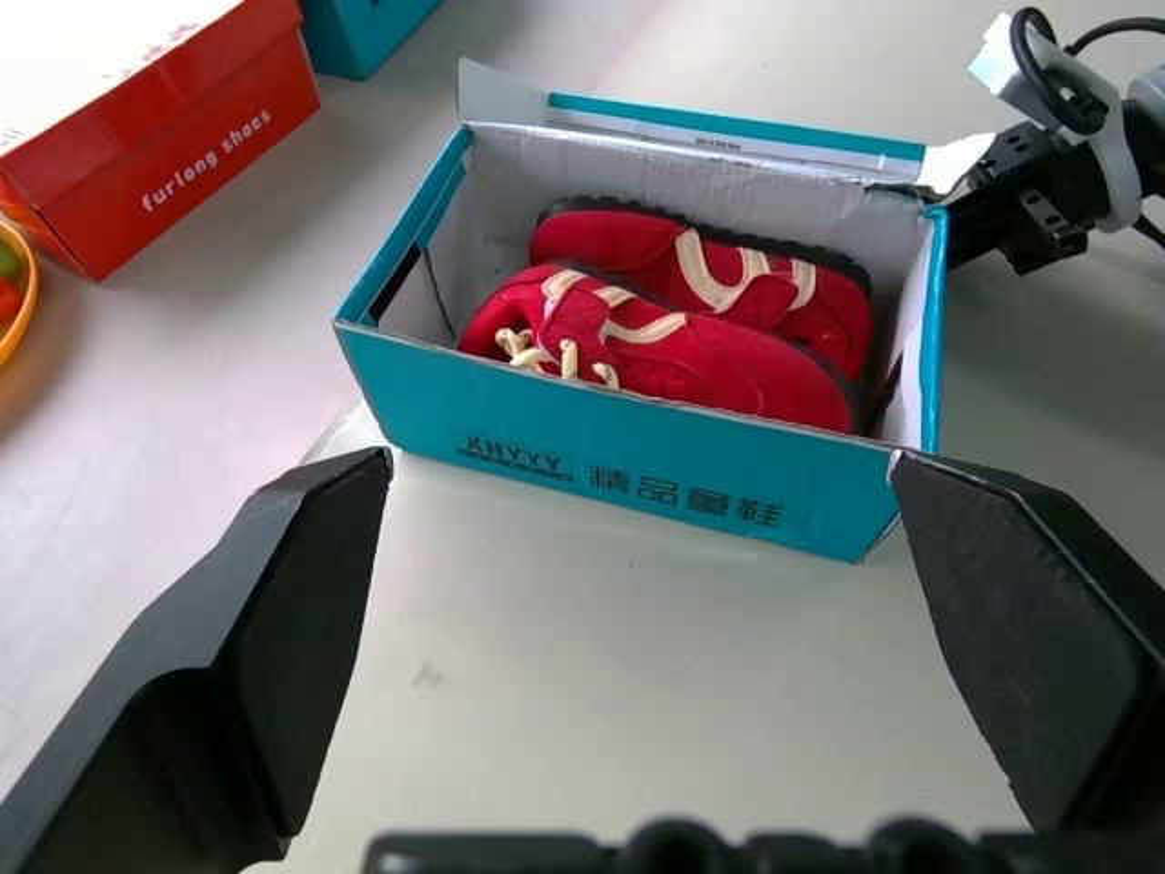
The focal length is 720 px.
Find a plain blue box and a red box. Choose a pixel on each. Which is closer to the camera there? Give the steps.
Plain blue box: pixel (794, 487), depth ≈ 26.8 cm
Red box: pixel (142, 128), depth ≈ 39.8 cm
Comparison: 26.8 < 39.8
Answer: plain blue box
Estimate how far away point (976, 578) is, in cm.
8.0
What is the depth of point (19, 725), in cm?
28.3
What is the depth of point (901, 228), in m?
0.31
